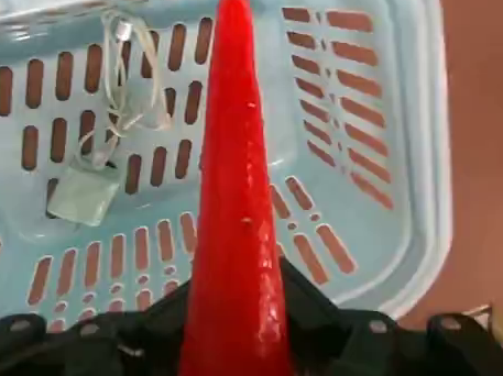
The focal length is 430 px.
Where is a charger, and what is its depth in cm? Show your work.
Location: (85, 196)
Opposite edges: (91, 225), (147, 28)
Size in pixels = √((147 - 91)² + (225 - 28)²) = 205 px
Actual size ≈ 16.2 cm
Depth = focal length × actual size / size in pixels = 430 × 16.2 / 205 = 34.0 cm
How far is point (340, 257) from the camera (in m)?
0.290
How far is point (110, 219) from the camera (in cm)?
36.6
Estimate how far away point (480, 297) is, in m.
0.549
